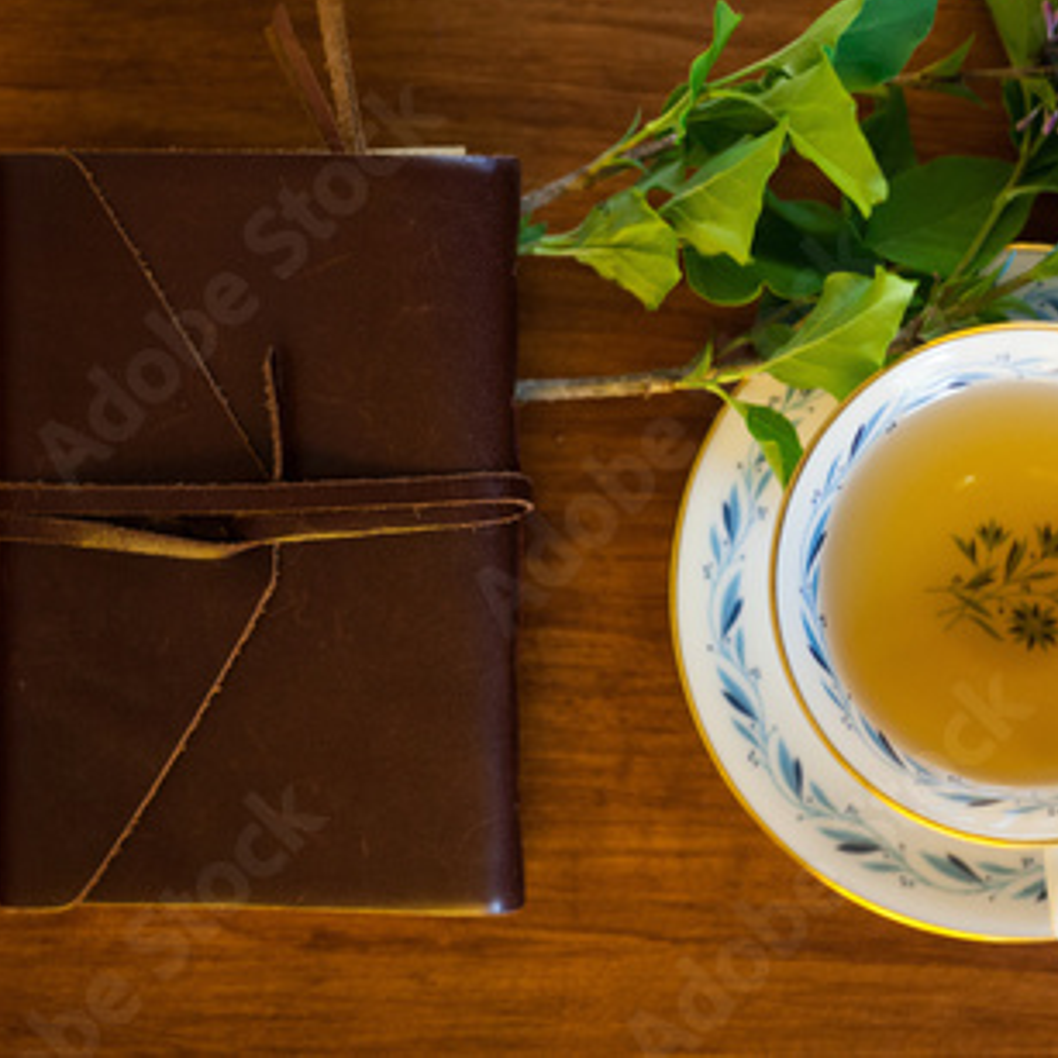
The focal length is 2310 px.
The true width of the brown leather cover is 0.107 m.
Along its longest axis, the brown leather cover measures 0.156 m.
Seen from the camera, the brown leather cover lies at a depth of 0.484 m.
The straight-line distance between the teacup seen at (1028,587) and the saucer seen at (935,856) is 0.063 m.
